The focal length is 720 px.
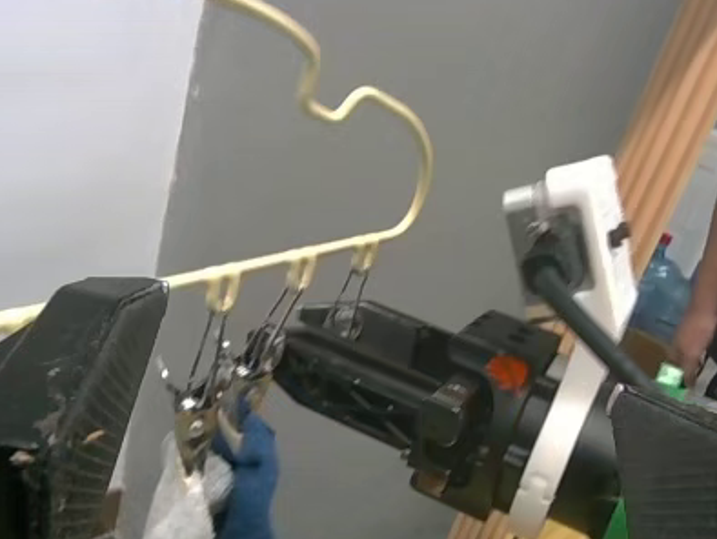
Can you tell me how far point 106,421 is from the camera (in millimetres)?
76

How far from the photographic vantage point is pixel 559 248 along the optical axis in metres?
0.201

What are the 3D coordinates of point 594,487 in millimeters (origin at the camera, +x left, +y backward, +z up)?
(-72, -217, -67)

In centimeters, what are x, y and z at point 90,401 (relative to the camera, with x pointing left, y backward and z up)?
(2.6, -6.9, -1.3)

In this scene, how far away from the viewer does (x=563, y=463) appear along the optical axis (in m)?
0.217

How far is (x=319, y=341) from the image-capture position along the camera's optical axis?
245 millimetres

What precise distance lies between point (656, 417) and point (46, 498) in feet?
0.255

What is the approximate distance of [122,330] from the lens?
0.081m

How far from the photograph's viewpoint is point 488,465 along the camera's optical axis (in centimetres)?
22.6

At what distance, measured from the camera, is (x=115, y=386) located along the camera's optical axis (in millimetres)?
79

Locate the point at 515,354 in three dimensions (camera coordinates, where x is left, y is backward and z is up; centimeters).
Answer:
(-5.2, -23.5, -2.8)

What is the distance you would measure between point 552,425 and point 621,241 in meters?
0.059

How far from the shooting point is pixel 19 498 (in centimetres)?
6.2

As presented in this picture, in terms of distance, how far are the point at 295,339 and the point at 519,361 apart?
0.246ft

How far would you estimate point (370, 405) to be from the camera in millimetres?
235
